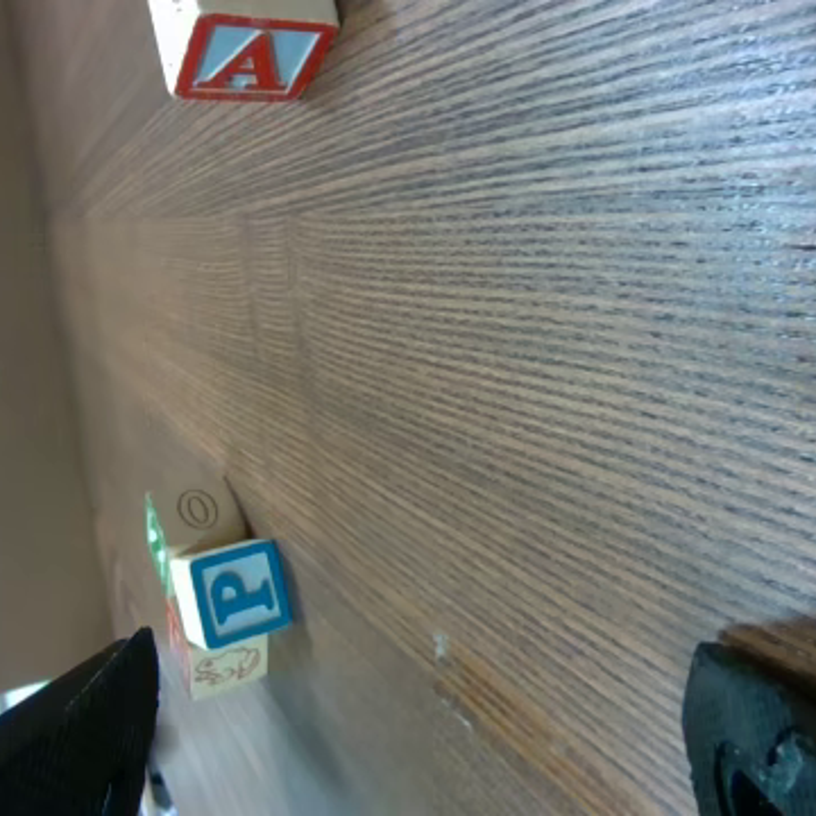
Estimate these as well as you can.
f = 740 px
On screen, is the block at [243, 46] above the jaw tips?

yes

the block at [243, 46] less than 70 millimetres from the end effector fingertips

no

